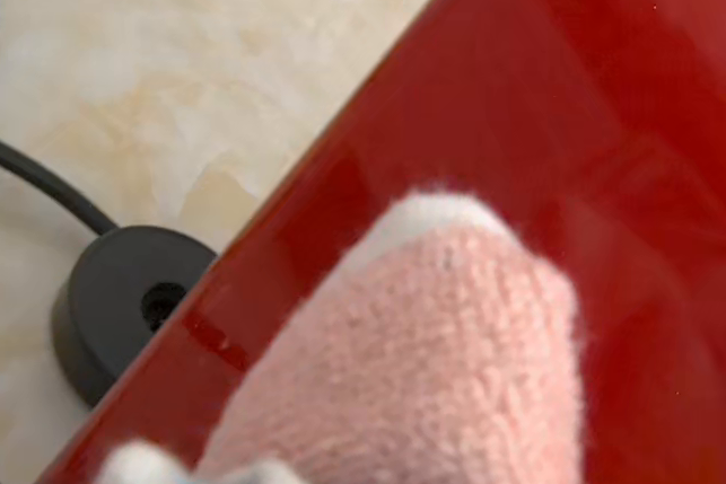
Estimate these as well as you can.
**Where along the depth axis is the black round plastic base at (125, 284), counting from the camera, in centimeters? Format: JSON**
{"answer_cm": 22.4}

